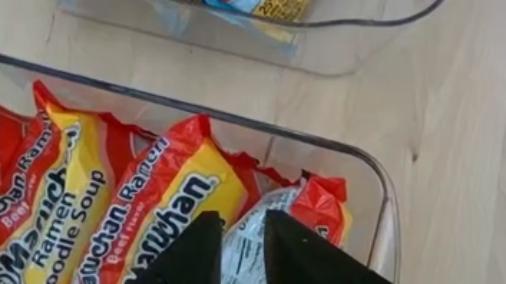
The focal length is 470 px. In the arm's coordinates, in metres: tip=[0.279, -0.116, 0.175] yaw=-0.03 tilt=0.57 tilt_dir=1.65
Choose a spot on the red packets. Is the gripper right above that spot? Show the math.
Red packets: at (63, 221)
Where the gripper would land: (235, 237)
Error right in the image: about -0.081 m
Error up in the image: about 0.008 m
Image right, in the arm's axes = (cos(yaw), sin(yaw)) = (cos(-0.03), sin(-0.03)) = (1.000, -0.030)
Image up, in the arm's axes = (-sin(yaw), cos(yaw)) = (0.030, 1.000)
Move = error right * image right + error up * image up = -0.081 * (1.000, -0.030) + 0.008 * (0.030, 1.000) = (-0.081, 0.010) m
New position = tip + move = (0.279, -0.116) + (-0.081, 0.010) = (0.198, -0.106) m
Length of the move = sqrt((-0.081)^2 + 0.010^2) = 0.082 m
Lined up (within 0.02 m)? 0.082 >= 0.02, so no
